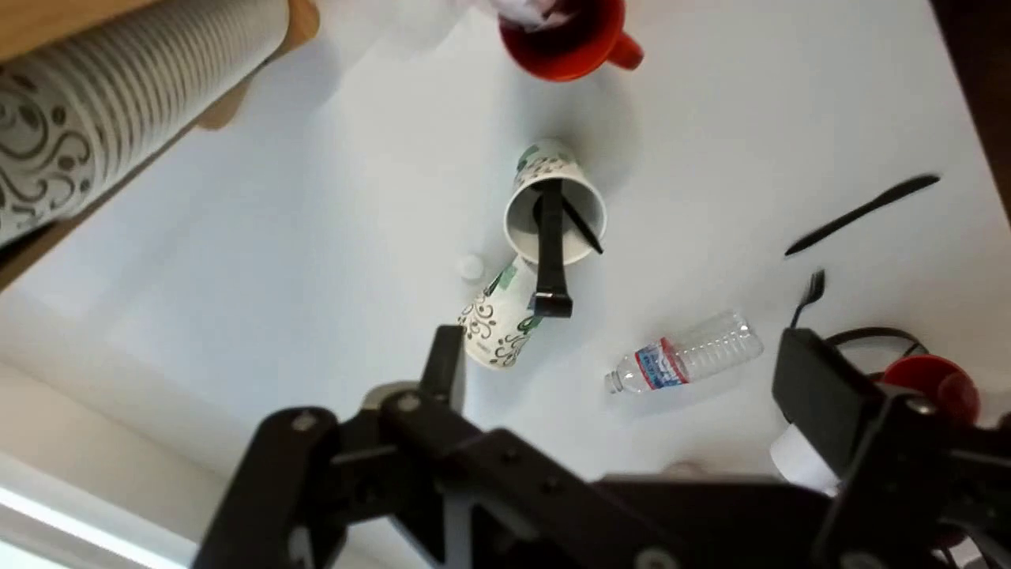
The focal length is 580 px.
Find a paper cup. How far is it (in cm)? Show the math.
Location: (500, 321)
Endpoints: (482, 293), (528, 339)
Size in the image = √((528 - 482)² + (339 - 293)²) = 65 px
Actual size ≈ 7.0 cm
Distance = focal length × actual size / size in the image = 580 × 7.0 / 65 = 62.5 cm
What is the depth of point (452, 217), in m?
0.619
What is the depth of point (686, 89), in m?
0.540
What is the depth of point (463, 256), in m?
0.647
